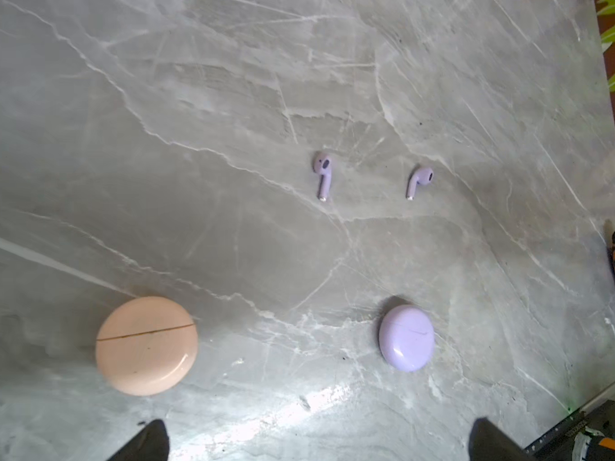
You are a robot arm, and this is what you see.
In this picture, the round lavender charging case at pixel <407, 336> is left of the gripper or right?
right

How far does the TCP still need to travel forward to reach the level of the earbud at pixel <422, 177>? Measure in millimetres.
214 mm

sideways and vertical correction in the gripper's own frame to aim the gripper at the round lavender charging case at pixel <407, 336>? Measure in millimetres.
right by 71 mm; down by 65 mm

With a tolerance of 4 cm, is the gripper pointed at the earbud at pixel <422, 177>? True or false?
false

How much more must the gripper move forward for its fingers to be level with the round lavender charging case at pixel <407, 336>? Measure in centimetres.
12.7 cm

